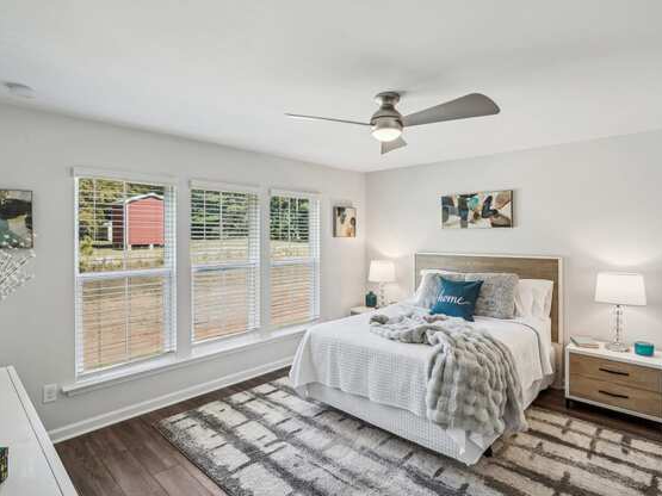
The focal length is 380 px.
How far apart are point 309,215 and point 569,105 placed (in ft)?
9.46

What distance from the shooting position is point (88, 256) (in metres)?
2.99

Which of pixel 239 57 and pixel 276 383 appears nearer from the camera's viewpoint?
pixel 239 57

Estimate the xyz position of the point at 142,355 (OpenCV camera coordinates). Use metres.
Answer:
(-1.65, 0.94, 3.32)

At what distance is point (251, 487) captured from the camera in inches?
89.8

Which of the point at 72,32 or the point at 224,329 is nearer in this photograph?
the point at 72,32

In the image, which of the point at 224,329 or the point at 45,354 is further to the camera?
the point at 224,329

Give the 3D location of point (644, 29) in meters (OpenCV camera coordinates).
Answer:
(1.38, -0.96, 1.68)

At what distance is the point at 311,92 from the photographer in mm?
2402

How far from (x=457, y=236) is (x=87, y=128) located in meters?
3.81

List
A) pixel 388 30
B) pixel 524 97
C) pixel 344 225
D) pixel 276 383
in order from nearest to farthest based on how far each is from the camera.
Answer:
pixel 388 30
pixel 524 97
pixel 276 383
pixel 344 225

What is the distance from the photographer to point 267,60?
1988 mm

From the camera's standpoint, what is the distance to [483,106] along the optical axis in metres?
2.01

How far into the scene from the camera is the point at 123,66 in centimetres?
205

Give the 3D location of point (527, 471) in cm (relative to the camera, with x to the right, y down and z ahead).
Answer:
(124, 141, 240)

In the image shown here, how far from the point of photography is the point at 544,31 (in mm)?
1704

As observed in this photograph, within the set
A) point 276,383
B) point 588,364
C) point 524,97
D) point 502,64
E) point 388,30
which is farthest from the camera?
point 276,383

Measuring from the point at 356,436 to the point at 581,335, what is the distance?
8.00 ft

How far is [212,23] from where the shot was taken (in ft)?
5.40

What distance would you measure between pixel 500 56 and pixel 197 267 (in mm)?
2968

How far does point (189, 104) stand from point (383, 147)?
4.55 ft

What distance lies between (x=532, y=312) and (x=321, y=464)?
8.00 ft

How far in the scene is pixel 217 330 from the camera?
3840 mm
